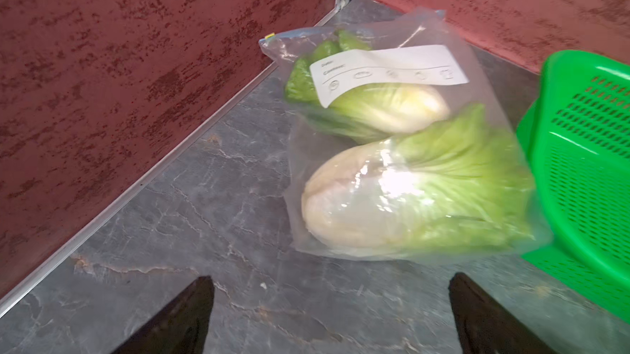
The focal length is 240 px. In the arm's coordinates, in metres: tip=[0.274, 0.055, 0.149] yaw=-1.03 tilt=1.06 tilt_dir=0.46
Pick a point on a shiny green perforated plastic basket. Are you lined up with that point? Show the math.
Shiny green perforated plastic basket: pixel (596, 131)
Where the gripper would land if lowered vertically: (311, 305)
Error right in the image ~ 0.369 m
Error up in the image ~ 0.183 m
Image right, in the arm's axes = (cos(yaw), sin(yaw)) = (cos(-1.03), sin(-1.03)) = (0.515, -0.857)
Image up, in the arm's axes = (-sin(yaw), cos(yaw)) = (0.857, 0.515)
Move = error right * image right + error up * image up = 0.369 * (0.515, -0.857) + 0.183 * (0.857, 0.515) = (0.347, -0.222) m
Goal = tip + move = (0.274, 0.055) + (0.347, -0.222) = (0.621, -0.167) m
Distance to move = sqrt(0.347**2 + (-0.222)**2) = 0.412 m
Lined up (within 0.02 m)? 0.412 >= 0.02, so no
